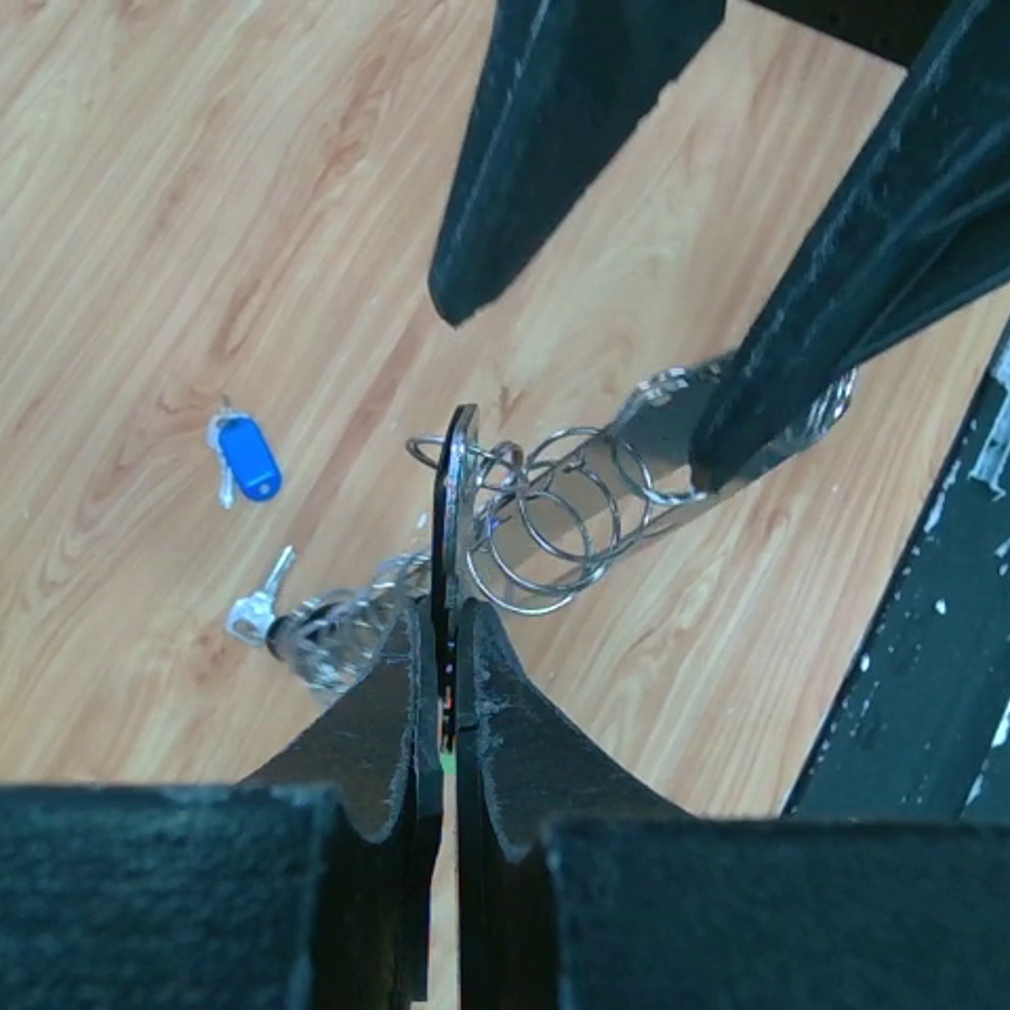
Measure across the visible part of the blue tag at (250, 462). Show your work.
Actual size ≈ 4.9 cm
Edge pixels: (229, 419), (269, 498)
Size in the image = √((269 - 229)² + (498 - 419)²) = 89 px
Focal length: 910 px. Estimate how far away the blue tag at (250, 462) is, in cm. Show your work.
Depth = focal length · actual size / size in the image = 910 · 4.9 / 89 = 50.1 cm
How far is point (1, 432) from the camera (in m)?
0.51
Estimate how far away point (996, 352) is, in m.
0.45
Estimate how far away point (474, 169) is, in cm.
12.8
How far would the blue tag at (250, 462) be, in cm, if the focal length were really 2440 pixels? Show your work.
Depth = focal length · actual size / size in the image = 2440 · 4.9 / 89 = 134.3 cm
